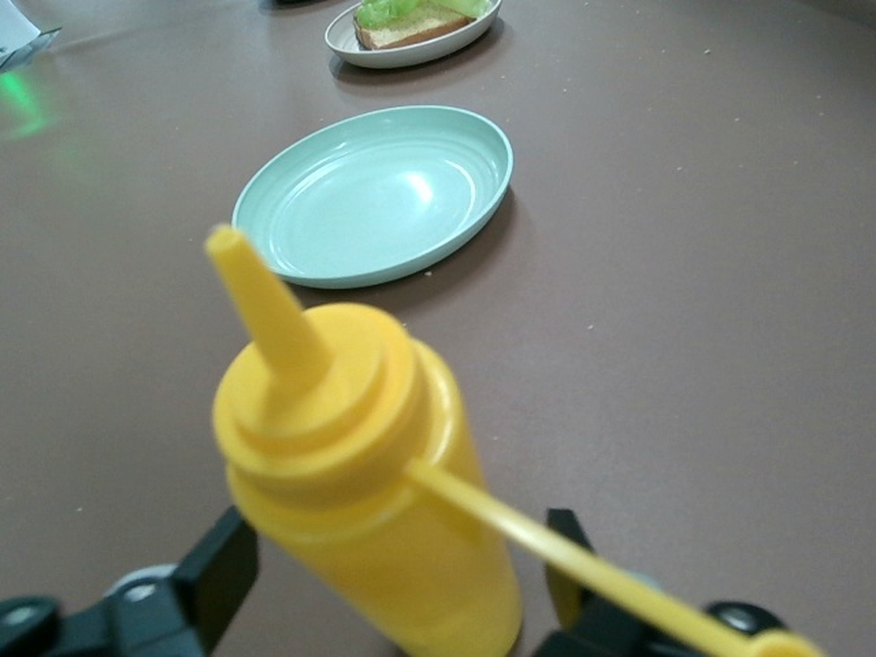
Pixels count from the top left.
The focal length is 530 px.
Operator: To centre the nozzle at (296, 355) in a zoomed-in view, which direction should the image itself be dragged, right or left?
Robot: Right.
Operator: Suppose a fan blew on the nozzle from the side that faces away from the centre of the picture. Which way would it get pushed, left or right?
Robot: Right.
